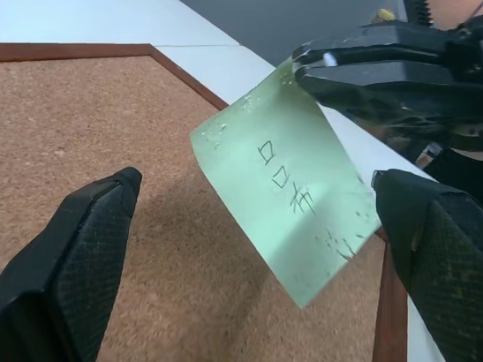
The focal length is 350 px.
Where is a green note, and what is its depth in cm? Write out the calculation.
Location: (274, 159)
Edge pixels: (236, 101), (345, 263)
Size in pixels = √((345 − 236)² + (263 − 101)²) = 195 px
Actual size ≈ 6.9 cm
Distance = focal length × actual size / size in pixels = 350 × 6.9 / 195 = 12.4 cm
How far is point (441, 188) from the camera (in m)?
0.077
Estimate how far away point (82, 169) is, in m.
0.170
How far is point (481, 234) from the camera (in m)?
0.063
